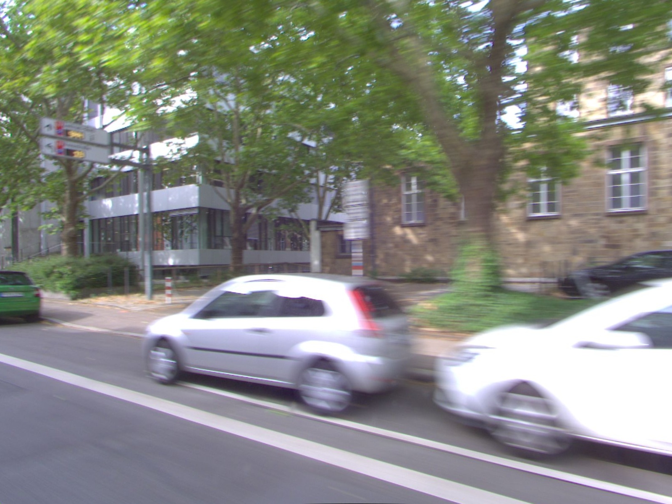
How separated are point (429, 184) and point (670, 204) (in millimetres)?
10603

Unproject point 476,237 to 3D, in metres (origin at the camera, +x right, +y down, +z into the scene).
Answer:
(2.87, -0.27, 8.31)

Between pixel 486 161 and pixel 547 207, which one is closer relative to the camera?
pixel 486 161

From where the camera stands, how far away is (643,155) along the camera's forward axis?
18.4 metres

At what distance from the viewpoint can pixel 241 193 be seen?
972 inches

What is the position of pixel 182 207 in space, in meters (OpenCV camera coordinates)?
(-11.96, -3.36, 33.00)

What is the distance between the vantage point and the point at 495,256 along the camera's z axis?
8319 mm

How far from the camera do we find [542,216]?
20.8 metres

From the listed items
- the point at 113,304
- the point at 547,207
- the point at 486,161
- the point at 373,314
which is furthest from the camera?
the point at 547,207

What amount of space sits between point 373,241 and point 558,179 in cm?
1368

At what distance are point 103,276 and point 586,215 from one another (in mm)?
21691

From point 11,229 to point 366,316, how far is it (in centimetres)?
4622

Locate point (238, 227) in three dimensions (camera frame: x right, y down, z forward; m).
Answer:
(-5.80, -1.42, 25.07)

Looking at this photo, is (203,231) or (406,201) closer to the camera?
(406,201)

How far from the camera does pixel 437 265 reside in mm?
23764

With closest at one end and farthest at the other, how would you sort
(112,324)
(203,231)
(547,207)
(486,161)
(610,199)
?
(486,161) < (112,324) < (610,199) < (547,207) < (203,231)

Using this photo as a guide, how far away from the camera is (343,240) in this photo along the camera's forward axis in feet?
91.1

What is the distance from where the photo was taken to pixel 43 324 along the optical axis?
11.5 meters

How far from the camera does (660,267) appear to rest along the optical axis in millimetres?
11330

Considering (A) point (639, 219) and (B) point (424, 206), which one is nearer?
(A) point (639, 219)

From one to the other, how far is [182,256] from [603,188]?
28.5m

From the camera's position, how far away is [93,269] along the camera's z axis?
16656 millimetres

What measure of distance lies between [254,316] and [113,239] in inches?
1553
